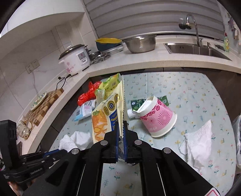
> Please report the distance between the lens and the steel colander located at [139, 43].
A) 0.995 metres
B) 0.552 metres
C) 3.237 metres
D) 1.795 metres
B
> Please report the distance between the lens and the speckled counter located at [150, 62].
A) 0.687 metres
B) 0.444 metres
B
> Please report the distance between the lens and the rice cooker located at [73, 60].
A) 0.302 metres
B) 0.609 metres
B
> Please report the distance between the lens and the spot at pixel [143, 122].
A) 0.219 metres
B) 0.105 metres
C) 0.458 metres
A
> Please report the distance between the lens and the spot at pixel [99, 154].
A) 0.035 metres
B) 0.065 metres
B
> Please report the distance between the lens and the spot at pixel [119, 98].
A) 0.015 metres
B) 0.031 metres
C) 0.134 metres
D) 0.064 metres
C
